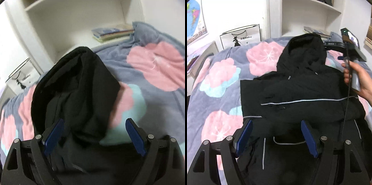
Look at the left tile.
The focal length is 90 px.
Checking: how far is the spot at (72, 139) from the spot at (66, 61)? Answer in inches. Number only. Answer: 7.6
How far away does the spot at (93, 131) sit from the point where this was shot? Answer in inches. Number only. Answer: 7.0
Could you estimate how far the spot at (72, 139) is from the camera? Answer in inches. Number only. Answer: 6.4
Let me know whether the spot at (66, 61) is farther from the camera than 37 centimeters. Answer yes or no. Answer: No.
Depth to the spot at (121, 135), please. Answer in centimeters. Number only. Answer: 18.9
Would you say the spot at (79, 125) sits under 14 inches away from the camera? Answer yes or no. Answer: Yes.
